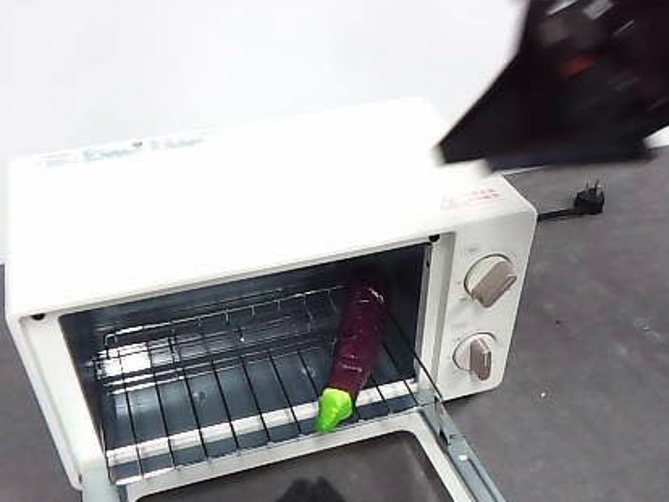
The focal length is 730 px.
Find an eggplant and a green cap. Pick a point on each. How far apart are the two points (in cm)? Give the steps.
Eggplant: at (364, 318), depth ≈ 55.2 cm
Green cap: at (335, 402), depth ≈ 52.1 cm
Offset in the image plane ≈ 6.6 cm
Depth offset = 55.2 − 52.1 = 3.1 cm
Distance = √(offset in the image plane² + depth offset²) = √(6.6² + 3.1²) = 7.3 cm
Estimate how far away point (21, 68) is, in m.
0.716
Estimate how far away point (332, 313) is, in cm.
69.1
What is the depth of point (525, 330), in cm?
72.8
